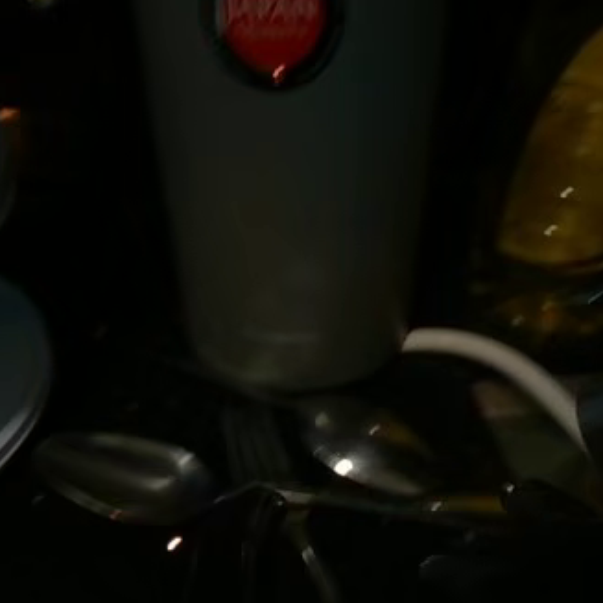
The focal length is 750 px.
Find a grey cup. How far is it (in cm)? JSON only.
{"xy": [286, 166], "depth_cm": 27.5}
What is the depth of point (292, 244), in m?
0.297
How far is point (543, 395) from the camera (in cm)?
36.2
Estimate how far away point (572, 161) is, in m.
0.358
